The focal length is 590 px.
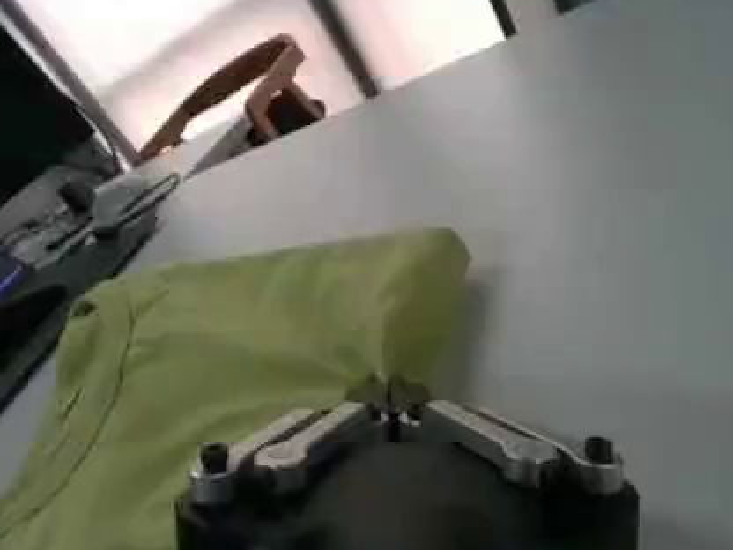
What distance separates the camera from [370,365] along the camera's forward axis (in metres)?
0.23

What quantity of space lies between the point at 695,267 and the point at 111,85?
2.53 m

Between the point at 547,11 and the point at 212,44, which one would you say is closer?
the point at 547,11

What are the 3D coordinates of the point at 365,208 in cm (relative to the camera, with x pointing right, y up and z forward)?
(-0.1, 4.5, 40.2)

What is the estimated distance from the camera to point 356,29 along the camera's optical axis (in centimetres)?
178.8

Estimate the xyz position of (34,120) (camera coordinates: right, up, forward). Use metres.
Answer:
(-0.593, 0.275, 1.038)

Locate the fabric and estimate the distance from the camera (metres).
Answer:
(244,358), 0.273 metres

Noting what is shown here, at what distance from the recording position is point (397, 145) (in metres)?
0.46

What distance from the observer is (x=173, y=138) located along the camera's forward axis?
1.88 meters

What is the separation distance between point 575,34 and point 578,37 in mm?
13

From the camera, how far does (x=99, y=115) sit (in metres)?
2.47

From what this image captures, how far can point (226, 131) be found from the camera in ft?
2.93

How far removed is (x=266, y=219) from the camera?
1.620 feet

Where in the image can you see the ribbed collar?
(85, 376)

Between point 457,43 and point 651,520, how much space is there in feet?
5.63

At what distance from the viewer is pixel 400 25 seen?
1.72 meters

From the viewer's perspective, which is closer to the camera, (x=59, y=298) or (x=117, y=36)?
(x=59, y=298)

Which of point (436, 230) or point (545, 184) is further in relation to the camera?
point (545, 184)

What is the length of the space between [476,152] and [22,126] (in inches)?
37.70
